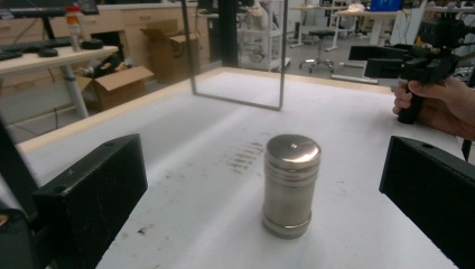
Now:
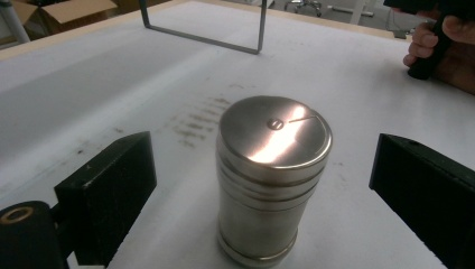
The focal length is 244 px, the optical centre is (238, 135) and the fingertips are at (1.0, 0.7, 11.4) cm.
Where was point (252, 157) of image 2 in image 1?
[283, 158]
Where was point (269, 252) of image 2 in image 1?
[295, 222]
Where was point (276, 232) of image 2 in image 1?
[297, 205]
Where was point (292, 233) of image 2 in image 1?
[308, 211]
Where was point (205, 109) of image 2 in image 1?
[245, 149]
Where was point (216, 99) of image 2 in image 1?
[252, 143]
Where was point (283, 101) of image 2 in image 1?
[297, 135]
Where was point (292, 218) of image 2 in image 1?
[305, 195]
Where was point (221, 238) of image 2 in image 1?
[266, 219]
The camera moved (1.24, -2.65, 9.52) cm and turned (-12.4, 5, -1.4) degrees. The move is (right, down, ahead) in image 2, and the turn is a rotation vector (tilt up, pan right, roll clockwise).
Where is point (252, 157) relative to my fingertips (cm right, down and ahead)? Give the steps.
Same point in image 1: (283, 158)
Lens distortion: small
With the camera's turn undone = (283, 158) rotated by (12.4, -5, 1.4) degrees = (261, 106)
Disparity in y = 106 − 157 = -51 px
Pixels from centre = 106 − 135 = -29 px
Depth = (focal length × move down − pixels from centre × move ahead) ÷ disparity = (244 × (-2.65) − (-29) × 9.52) ÷ (-51) = (-646.6 − (-276.08)) ÷ (-51) = -370.52 ÷ (-51) = 7.3 cm
Right of the camera = (x − centre x) × depth ÷ focal length = (252 − 238) × 7.3 ÷ 244 = 0.4 cm
Down from the camera = (y − centre y) × depth ÷ focal length = (157 − 135) × 7.3 ÷ 244 = 0.7 cm
Offset = (right, down, depth) − fingertips = (0.4, 0.7, 7.3) − (1.0, 0.7, 11.4) = (-0.6, 0.0, -4.1) cm
If I closed now, would that point be between the fingertips? maybe
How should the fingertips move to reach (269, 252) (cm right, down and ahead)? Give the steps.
Same point in image 1: (295, 222)
Lens distortion: small
With the camera's turn undone = (295, 222) rotated by (12.4, -5, 1.4) degrees = (269, 166)
Disparity in y = 166 − 252 = -86 px
Pixels from centre = 166 − 135 = 31 px
Depth = (focal length × move down − pixels from centre × move ahead) ÷ disparity = (244 × (-2.65) − 31 × 9.52) ÷ (-86) = (-646.6 − 295.12) ÷ (-86) = -941.72 ÷ (-86) = 11.0 cm
Right of the camera = (x − centre x) × depth ÷ focal length = (269 − 238) × 11.0 ÷ 244 = 1.4 cm
Down from the camera = (y − centre y) × depth ÷ focal length = (252 − 135) × 11.0 ÷ 244 = 5.3 cm
Offset = (right, down, depth) − fingertips = (1.4, 5.3, 11.0) − (1.0, 0.7, 11.4) = (0.4, 4.6, -0.4) cm
If I closed now, would that point be between the fingertips? no
